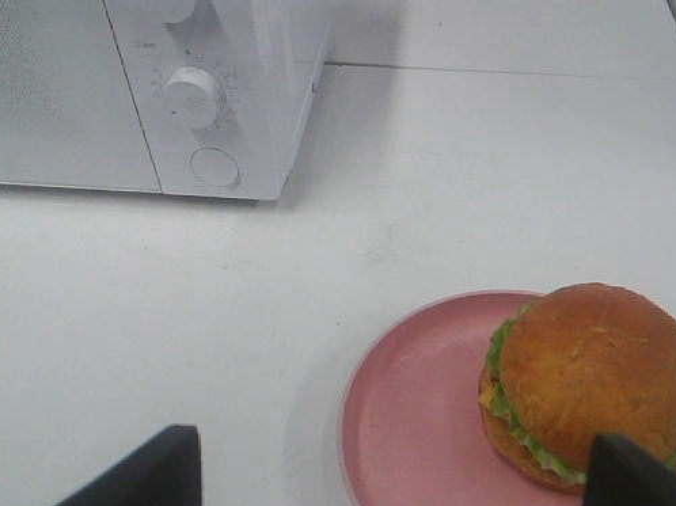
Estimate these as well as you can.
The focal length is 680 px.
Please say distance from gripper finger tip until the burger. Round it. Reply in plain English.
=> Distance is 20cm.
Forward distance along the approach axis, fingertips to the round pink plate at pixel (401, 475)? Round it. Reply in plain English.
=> Roughly 22cm.
